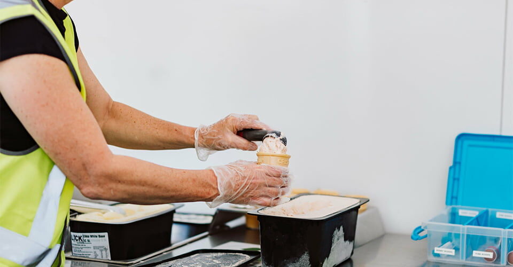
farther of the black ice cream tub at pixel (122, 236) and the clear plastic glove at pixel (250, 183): the black ice cream tub
